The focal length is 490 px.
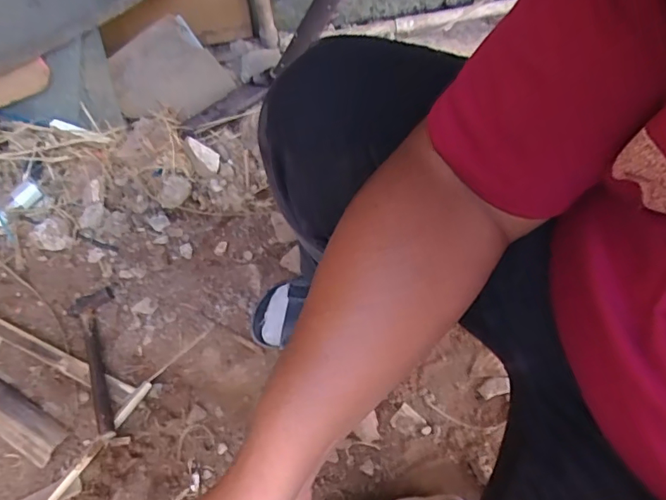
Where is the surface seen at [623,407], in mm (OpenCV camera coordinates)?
(171, 94, 319)

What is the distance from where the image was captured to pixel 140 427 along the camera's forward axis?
0.694 m

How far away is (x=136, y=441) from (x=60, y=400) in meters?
0.138

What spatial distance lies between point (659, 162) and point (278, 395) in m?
0.224

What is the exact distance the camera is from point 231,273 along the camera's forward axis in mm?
791

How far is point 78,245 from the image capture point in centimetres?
79.8

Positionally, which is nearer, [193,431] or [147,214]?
[193,431]

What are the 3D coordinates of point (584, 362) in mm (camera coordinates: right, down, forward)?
(167, 76, 355)

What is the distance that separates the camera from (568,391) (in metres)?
0.374

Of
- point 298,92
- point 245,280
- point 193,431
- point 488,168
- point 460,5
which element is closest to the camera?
point 488,168

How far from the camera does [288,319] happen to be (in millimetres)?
719

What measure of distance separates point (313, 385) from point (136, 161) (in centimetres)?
68.6

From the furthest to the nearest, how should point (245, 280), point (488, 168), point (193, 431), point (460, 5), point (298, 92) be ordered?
1. point (460, 5)
2. point (245, 280)
3. point (193, 431)
4. point (298, 92)
5. point (488, 168)

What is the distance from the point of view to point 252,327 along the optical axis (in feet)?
2.460

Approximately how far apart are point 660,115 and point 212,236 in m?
0.695

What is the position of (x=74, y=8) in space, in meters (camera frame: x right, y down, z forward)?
(-0.415, -0.386, 0.731)

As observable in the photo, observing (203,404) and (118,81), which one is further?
(118,81)

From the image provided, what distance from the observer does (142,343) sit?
737 mm

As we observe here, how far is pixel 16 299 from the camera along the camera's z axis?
0.764m

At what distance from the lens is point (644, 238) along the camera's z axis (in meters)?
0.294

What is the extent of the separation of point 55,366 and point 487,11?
0.980 m

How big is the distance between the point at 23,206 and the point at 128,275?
244mm

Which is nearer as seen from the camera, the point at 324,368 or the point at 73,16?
the point at 324,368
